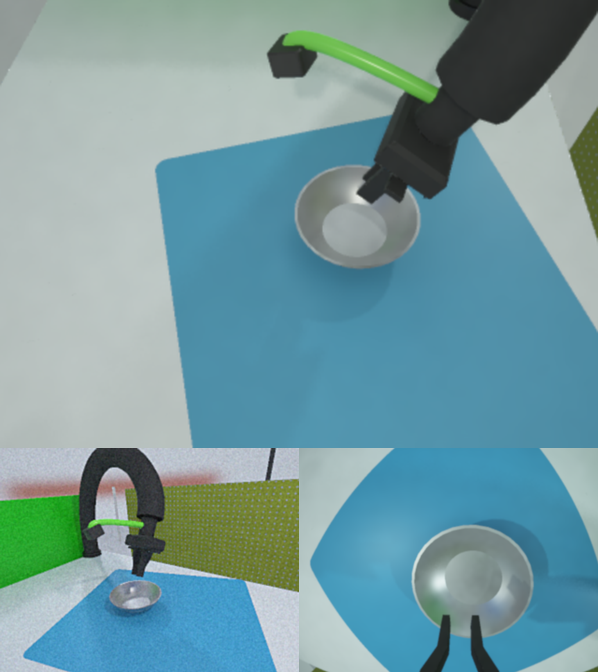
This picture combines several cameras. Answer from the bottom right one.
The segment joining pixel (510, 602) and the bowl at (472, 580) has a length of 55 mm.
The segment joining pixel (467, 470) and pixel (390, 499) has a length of 108 mm.
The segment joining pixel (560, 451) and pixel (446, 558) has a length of 204 mm.
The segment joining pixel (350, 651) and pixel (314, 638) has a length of 203 mm.
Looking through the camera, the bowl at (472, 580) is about 203 mm away.
